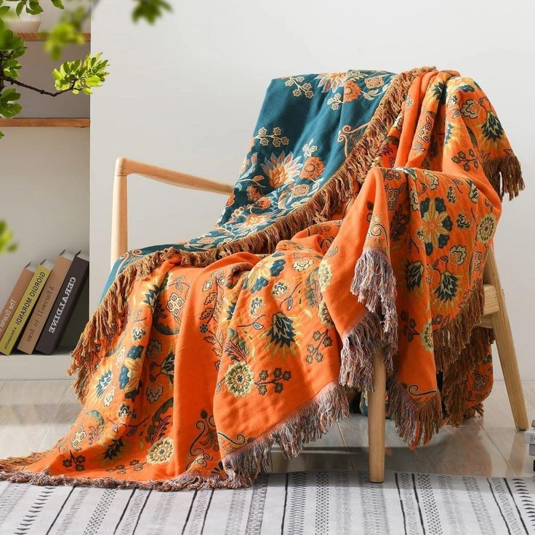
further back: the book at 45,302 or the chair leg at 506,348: book
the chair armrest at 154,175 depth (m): 2.009
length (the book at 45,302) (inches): 9.2
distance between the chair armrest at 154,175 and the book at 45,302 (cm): 52.6
